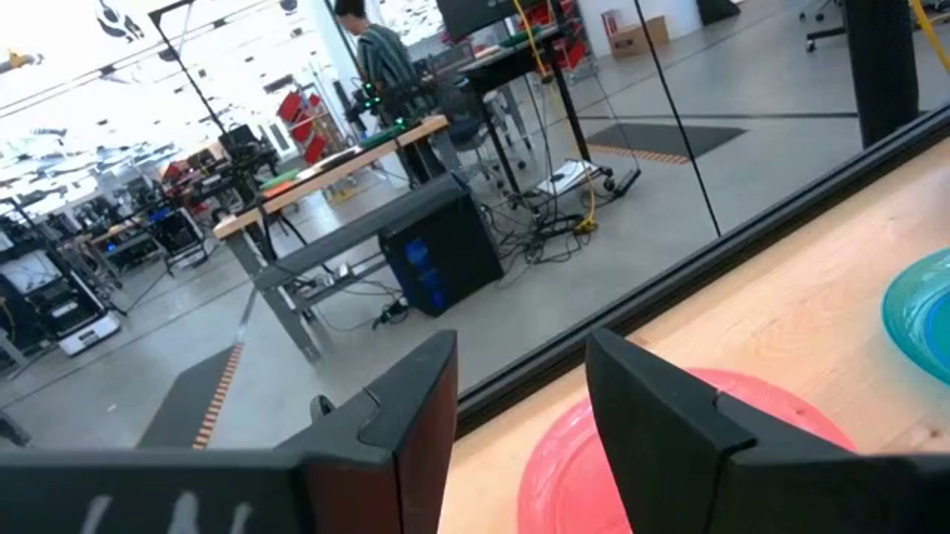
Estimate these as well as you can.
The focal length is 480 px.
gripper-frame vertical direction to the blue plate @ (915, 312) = down
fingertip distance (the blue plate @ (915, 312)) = 27 cm
